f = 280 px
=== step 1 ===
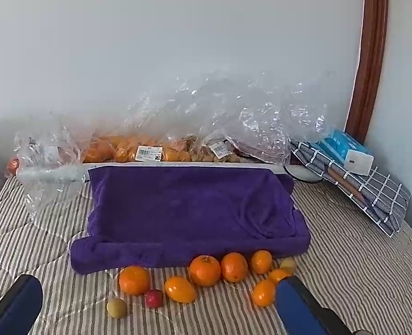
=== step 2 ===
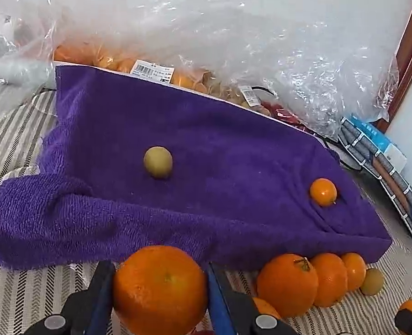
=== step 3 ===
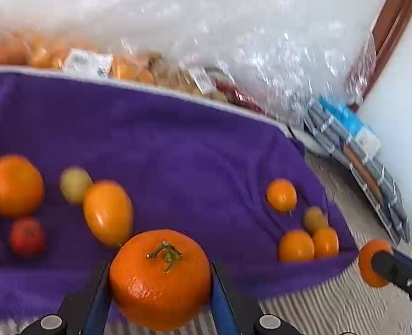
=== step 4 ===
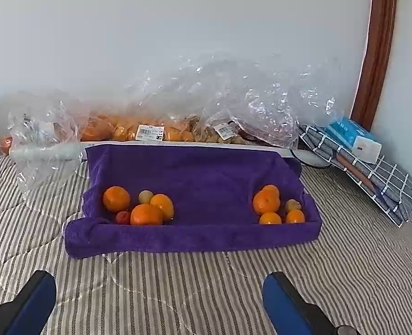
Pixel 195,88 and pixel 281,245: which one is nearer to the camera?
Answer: Pixel 281,245.
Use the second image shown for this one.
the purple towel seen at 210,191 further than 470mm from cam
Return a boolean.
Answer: False
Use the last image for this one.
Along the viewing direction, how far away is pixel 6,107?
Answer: 541mm.
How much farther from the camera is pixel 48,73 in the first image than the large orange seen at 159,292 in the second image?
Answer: 459mm.
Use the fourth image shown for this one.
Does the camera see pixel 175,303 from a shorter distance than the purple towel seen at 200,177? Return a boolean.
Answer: True
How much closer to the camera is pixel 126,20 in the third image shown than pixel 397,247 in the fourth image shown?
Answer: 74mm.
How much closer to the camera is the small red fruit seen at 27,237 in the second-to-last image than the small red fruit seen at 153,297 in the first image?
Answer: 183mm.
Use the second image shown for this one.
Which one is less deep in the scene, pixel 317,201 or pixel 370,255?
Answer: Pixel 370,255.
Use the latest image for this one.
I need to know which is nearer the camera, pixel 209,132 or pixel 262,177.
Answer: Pixel 262,177.
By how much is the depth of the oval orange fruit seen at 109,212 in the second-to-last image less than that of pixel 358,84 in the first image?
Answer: 601mm.
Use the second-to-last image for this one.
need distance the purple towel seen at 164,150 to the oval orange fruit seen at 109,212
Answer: 119mm.
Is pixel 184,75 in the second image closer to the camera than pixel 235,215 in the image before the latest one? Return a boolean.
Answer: False
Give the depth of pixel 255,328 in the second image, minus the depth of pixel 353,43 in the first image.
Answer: -637mm.
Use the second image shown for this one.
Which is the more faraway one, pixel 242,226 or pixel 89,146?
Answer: Pixel 89,146.
